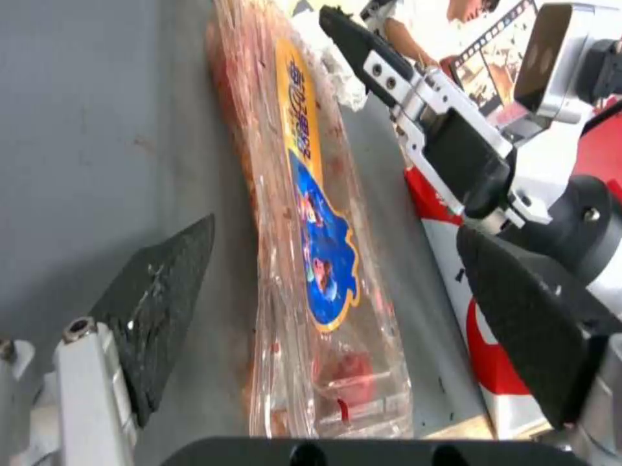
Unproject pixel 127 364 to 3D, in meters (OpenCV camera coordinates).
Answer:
(-0.043, 0.023, 0.074)

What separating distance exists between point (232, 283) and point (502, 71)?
156.9 cm

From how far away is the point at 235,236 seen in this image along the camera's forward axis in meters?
0.161

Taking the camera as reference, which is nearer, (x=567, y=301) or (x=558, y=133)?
(x=567, y=301)

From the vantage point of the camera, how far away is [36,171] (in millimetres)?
102

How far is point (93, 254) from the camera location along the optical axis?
10.7cm

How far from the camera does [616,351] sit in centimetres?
6.7

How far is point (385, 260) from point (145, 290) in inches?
9.30

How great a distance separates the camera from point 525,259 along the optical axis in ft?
0.308

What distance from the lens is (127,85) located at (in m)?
0.141

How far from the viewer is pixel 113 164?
0.404 feet

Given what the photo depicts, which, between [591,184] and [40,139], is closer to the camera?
[40,139]

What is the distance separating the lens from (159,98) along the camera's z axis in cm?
15.3

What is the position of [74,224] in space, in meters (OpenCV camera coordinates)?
(-0.079, -0.002, 0.105)

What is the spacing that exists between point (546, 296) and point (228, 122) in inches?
6.40

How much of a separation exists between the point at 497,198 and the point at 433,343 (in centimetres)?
14.1

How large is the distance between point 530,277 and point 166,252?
107 mm

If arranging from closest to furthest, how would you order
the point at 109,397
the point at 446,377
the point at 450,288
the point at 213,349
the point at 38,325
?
the point at 109,397
the point at 38,325
the point at 213,349
the point at 446,377
the point at 450,288

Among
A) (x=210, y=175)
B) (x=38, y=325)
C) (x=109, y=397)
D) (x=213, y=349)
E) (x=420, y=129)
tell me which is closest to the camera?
(x=109, y=397)

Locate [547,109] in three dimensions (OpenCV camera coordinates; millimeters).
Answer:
(147, -57, 192)

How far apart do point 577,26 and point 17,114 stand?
0.263 m

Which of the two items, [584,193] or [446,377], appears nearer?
[584,193]

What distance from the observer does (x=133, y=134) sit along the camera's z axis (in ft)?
0.442
